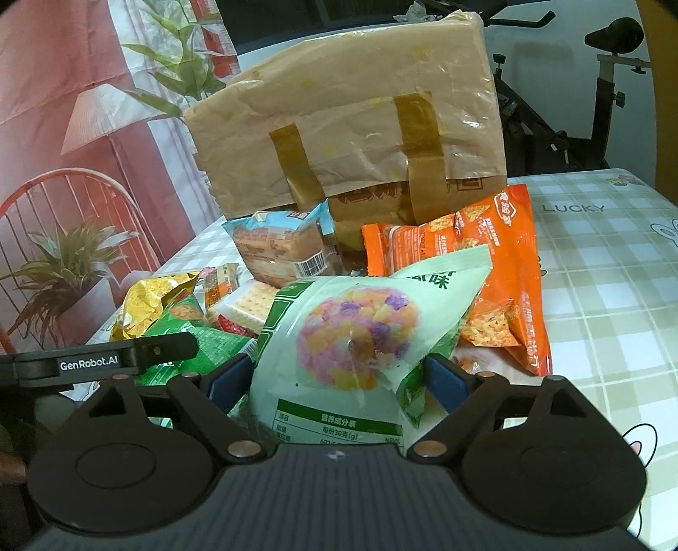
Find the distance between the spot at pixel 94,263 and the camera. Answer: The distance between the lens and the spot at pixel 94,263 is 481 millimetres.
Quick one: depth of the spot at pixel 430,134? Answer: The spot at pixel 430,134 has a depth from the camera of 205 millimetres.
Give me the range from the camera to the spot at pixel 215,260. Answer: From the viewpoint of this photo, the spot at pixel 215,260 is 500 millimetres away.
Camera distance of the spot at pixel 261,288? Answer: Looking through the camera, the spot at pixel 261,288 is about 290 millimetres away.
